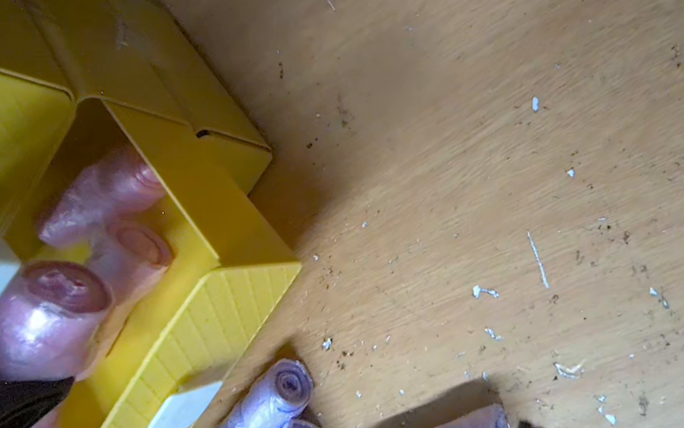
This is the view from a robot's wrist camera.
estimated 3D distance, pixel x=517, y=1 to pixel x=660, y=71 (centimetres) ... 10
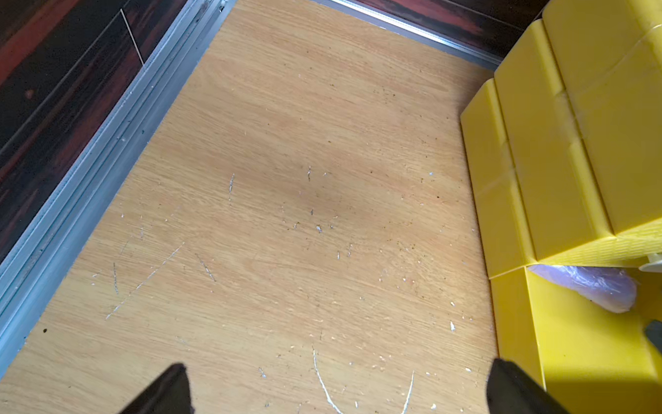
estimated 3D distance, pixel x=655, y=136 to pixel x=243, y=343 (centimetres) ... 33
